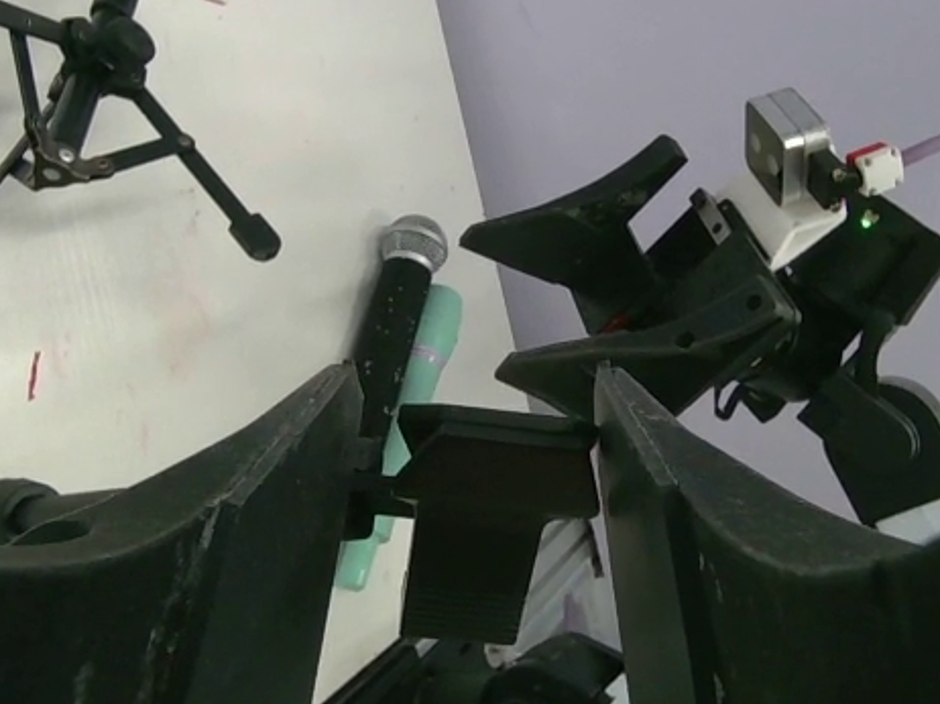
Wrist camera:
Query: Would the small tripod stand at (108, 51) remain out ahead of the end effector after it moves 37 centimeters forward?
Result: Nope
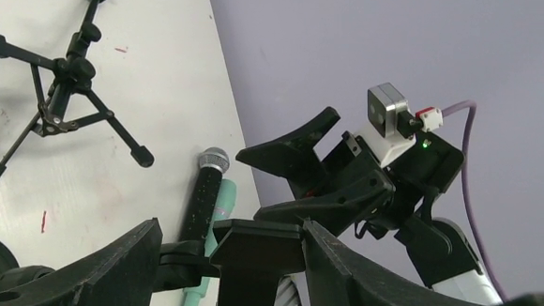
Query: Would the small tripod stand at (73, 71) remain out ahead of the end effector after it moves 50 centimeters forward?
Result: Nope
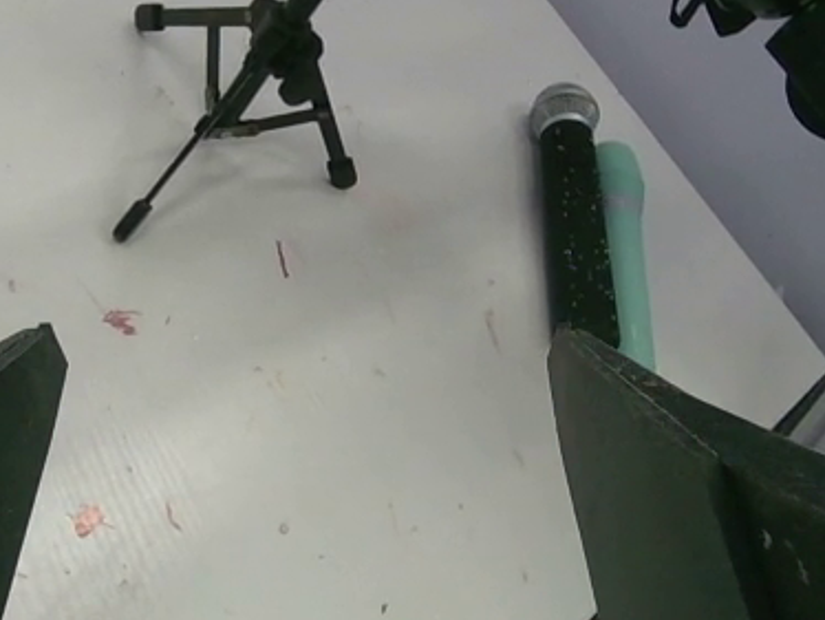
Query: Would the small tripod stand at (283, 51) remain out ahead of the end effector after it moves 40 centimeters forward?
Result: Nope
